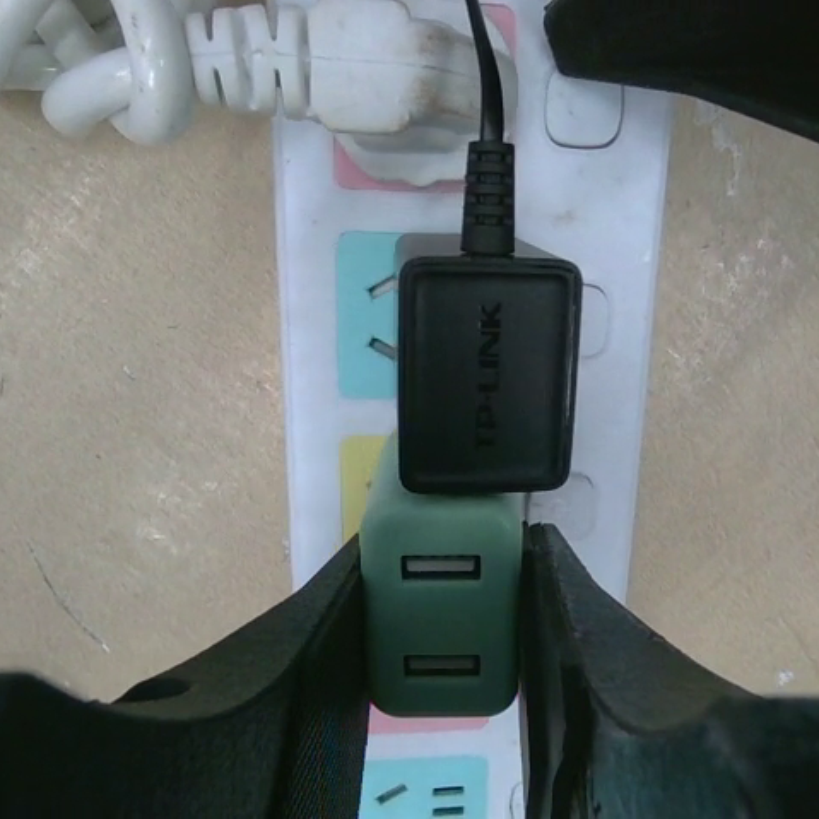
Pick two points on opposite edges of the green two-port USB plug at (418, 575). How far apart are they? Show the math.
Physical size: about 2.5 cm
Endpoints: (361, 575), (518, 575)
Size in the image = 518 - 361 = 157 px
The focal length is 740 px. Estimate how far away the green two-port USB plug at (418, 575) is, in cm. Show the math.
Distance from the camera = focal length * physical size / size in the image = 740 * 2.5 / 157 = 11.8 cm
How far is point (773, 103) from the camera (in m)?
0.11
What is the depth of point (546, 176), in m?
0.15
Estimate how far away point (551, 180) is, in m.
0.15
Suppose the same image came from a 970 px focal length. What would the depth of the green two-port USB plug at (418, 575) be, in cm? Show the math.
Distance from the camera = focal length * physical size / size in the image = 970 * 2.5 / 157 = 15.4 cm
